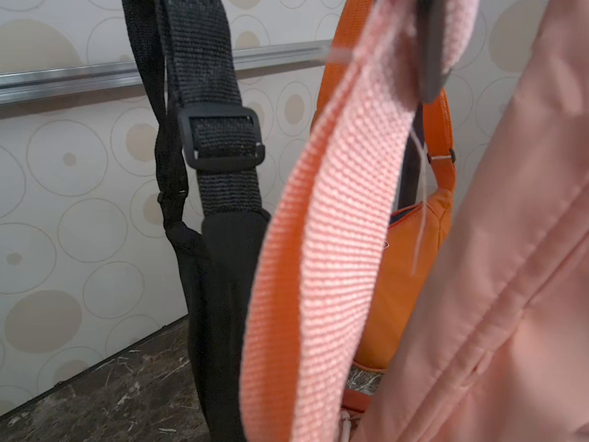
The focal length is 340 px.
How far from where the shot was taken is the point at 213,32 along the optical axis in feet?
0.437

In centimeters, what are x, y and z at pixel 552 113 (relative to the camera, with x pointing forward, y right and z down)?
(9.0, 6.5, -2.5)

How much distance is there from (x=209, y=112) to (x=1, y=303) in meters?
0.567

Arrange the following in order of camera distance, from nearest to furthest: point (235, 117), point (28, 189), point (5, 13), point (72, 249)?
point (235, 117) → point (5, 13) → point (28, 189) → point (72, 249)

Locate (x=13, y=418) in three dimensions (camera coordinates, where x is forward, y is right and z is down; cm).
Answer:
(49.4, -43.2, 28.5)

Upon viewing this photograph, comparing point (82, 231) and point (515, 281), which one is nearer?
point (515, 281)

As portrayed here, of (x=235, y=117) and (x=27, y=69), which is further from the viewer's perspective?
(x=27, y=69)

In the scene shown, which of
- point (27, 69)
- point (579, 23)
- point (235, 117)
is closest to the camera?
point (579, 23)

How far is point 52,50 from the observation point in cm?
46.2

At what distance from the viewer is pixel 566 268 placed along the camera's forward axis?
9.6cm

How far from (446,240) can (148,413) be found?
539 millimetres

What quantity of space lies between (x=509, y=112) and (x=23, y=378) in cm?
71.9

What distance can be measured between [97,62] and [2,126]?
0.482 feet

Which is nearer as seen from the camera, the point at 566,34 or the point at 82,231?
the point at 566,34

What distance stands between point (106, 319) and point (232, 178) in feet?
1.975

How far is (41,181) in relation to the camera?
0.492 metres

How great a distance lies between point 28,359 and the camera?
0.536 metres

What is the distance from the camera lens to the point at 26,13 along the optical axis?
436 mm

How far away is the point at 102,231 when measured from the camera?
56.9 centimetres

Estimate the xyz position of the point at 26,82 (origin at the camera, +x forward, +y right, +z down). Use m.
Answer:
(0.437, -0.333, -0.159)

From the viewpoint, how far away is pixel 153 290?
2.165 ft

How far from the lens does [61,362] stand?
57.1cm

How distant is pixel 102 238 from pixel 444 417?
0.587m
